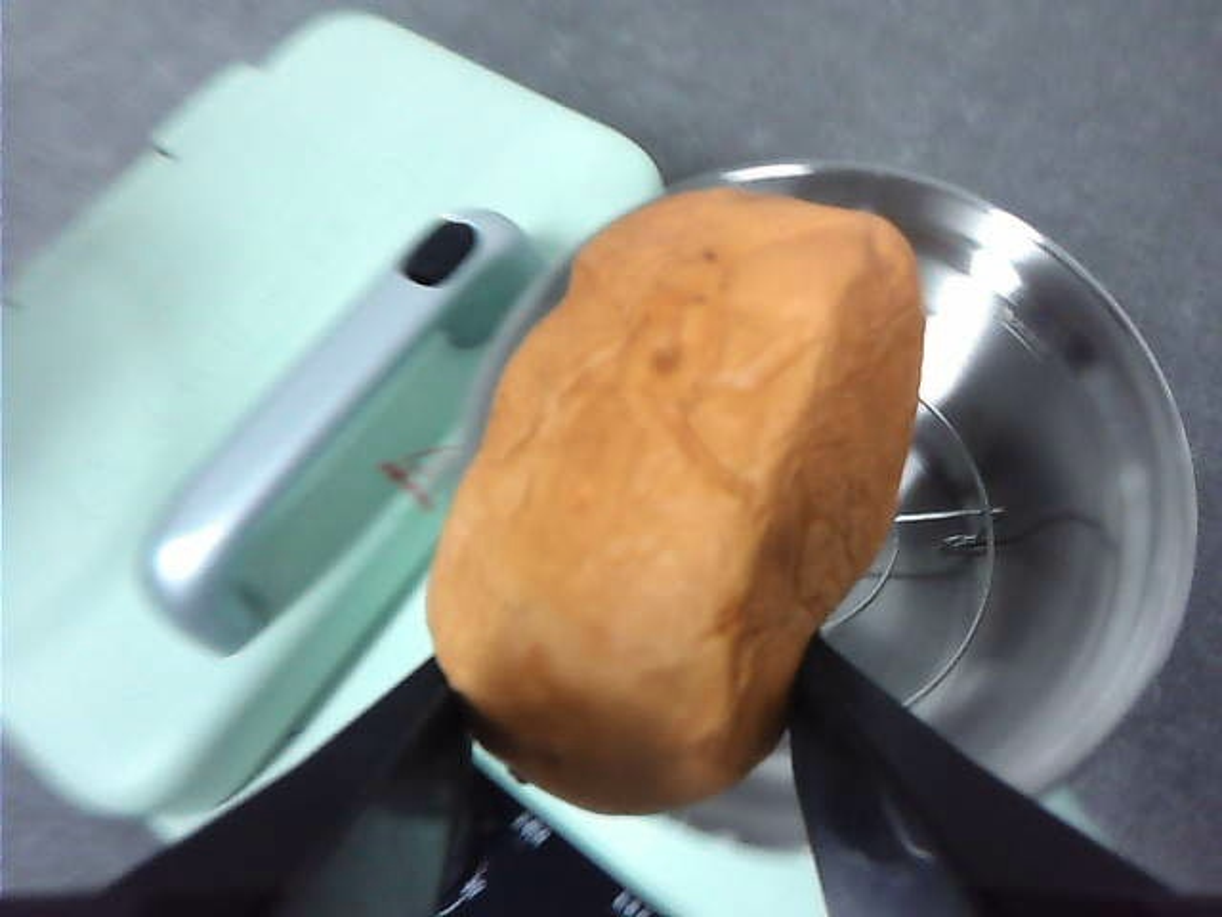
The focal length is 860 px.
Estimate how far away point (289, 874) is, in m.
0.07
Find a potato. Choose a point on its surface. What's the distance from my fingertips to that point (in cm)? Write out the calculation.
Where the fingertips would meet: at (633, 662), depth ~ 12.3 cm
Potato: at (686, 499), depth ~ 8.4 cm
Ahead = object depth - fingertip depth = 8.4 - 12.3 = -3.9 cm
Right of the fingertips ~ 0.5 cm
Down from the fingertips ~ -2.5 cm
Distance = sqrt(ahead**2 + right**2 + down**2) = sqrt((-3.9)**2 + 0.5**2 + (-2.5)**2) = 4.7 cm
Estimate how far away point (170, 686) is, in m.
0.23
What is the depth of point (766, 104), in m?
0.41
